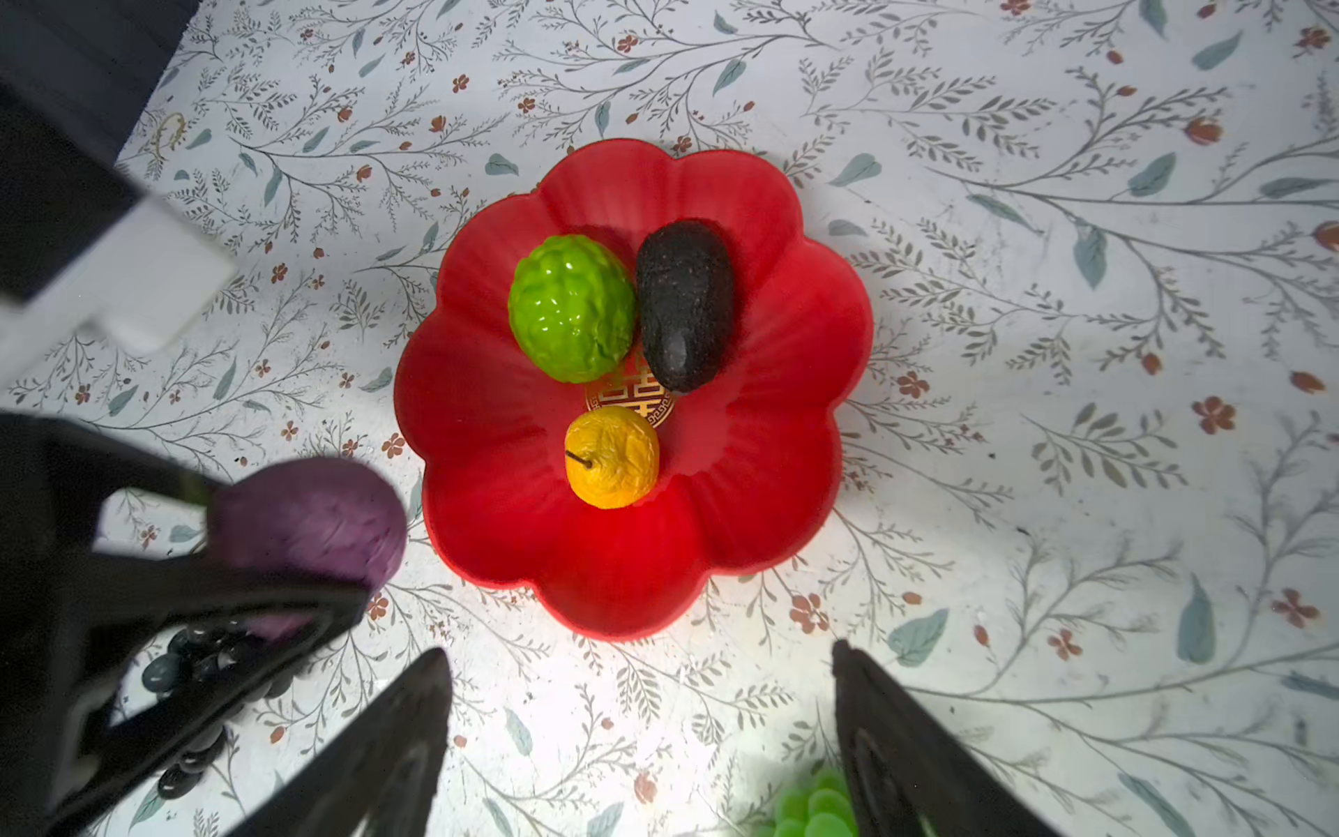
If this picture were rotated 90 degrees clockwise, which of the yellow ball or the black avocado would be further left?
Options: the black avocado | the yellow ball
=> the yellow ball
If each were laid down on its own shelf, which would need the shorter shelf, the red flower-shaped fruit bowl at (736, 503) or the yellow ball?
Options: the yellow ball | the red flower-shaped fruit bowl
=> the yellow ball
